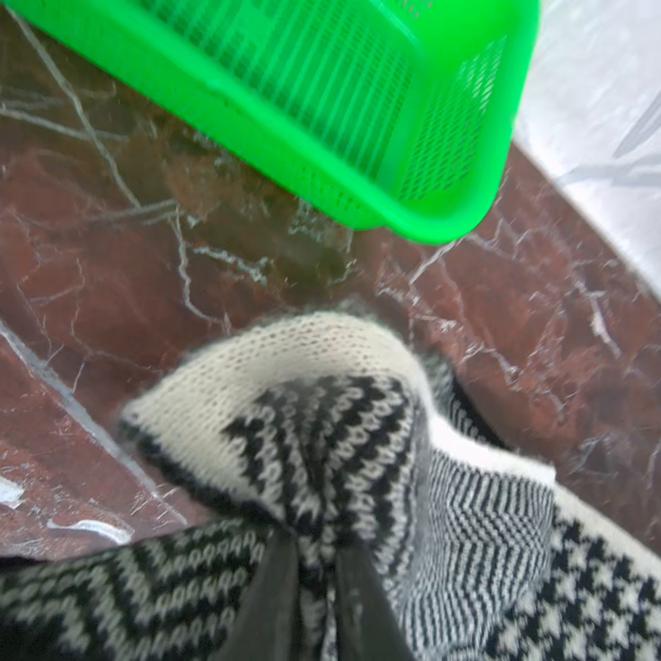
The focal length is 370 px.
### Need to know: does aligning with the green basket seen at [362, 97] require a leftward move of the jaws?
no

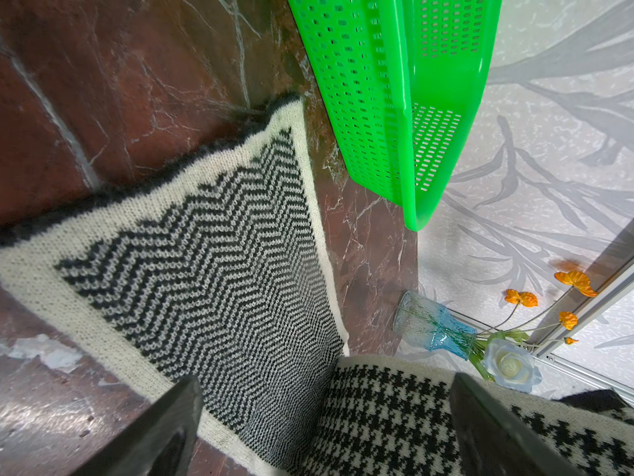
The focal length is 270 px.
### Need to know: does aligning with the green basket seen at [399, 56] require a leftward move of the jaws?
no

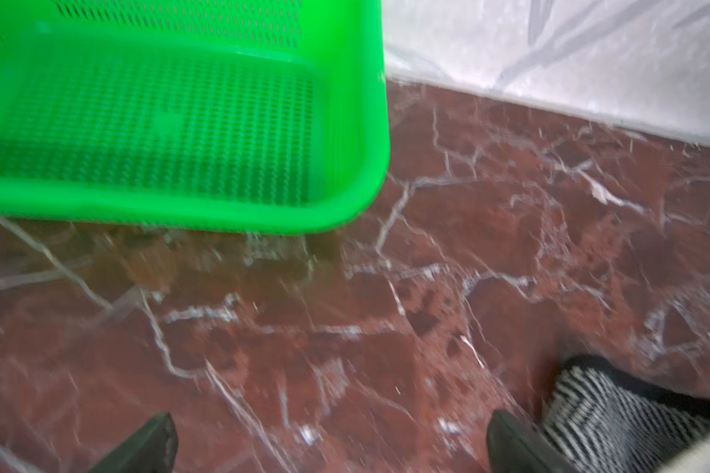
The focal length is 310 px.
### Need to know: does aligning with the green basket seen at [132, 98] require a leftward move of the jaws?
yes

